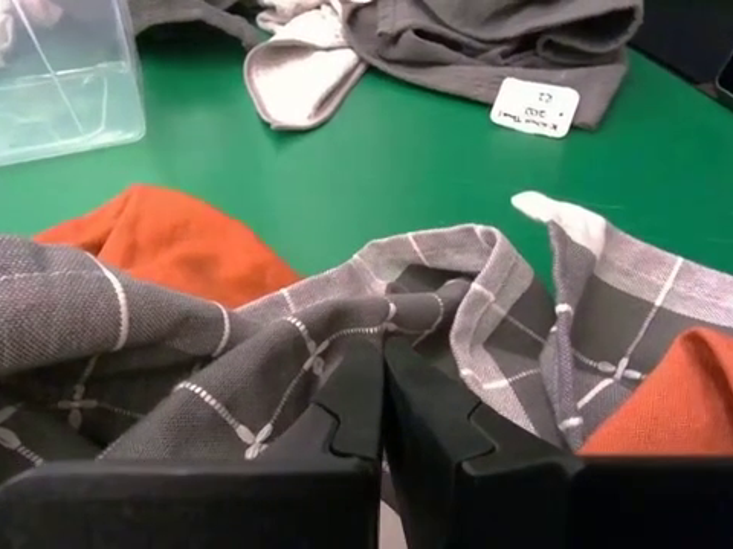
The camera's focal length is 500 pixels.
Prompt: Does point x=287, y=436 or the grey checked towel at x=371, y=311 sit farther from the camera?
Response: The grey checked towel at x=371, y=311.

Prompt: Point x=564, y=314 is how far from the camera?
Response: 14 centimetres.

Prompt: point x=706, y=511 or point x=640, y=401 nearer to camera
Response: Point x=706, y=511.

Prompt: Is point x=40, y=302 further away from the camera than point x=257, y=322? Yes or no?
Response: No.

Prompt: Tell me if point x=290, y=72 is nearer to the camera than 90 centimetres. Yes or no?
Response: Yes.

